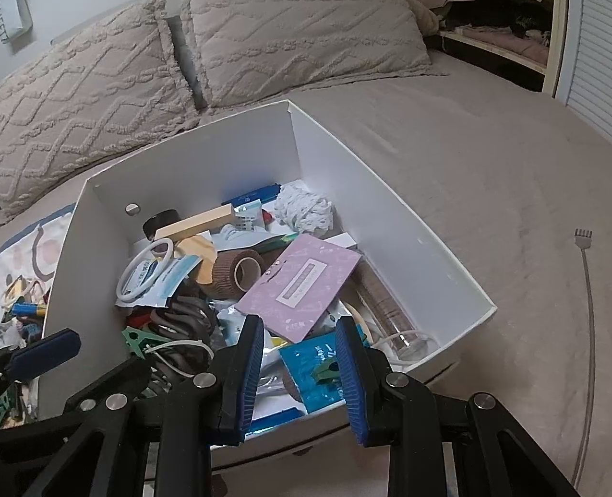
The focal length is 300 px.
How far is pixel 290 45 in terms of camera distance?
59.5 cm

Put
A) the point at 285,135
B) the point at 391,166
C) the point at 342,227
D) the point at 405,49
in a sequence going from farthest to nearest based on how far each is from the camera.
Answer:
1. the point at 405,49
2. the point at 391,166
3. the point at 285,135
4. the point at 342,227

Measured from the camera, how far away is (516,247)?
0.283m

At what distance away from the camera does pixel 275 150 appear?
346 mm

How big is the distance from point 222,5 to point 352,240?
657 mm

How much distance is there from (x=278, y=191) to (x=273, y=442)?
0.968 ft

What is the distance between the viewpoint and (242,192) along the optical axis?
0.368m

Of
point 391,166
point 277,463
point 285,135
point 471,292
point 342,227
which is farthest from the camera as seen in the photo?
point 391,166

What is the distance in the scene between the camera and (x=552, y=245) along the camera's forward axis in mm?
276

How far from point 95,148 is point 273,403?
2.272ft

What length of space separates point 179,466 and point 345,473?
175 millimetres

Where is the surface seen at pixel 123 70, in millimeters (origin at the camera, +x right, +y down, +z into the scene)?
(-421, -414, 499)

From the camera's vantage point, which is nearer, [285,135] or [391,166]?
[285,135]

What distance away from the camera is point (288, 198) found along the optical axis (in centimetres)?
30.9

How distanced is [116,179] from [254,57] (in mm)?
480

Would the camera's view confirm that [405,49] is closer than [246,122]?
No

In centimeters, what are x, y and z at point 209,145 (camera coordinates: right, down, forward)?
(-11.0, -11.8, 31.2)

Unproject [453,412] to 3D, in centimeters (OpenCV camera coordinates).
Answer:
(4.2, 4.6, 6.6)

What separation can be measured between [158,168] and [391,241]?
0.266 m

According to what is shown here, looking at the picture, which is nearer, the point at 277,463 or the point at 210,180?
the point at 277,463

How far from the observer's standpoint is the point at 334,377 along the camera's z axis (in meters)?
0.168

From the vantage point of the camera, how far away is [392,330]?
21.3cm

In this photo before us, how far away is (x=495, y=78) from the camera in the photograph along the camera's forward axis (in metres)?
0.662
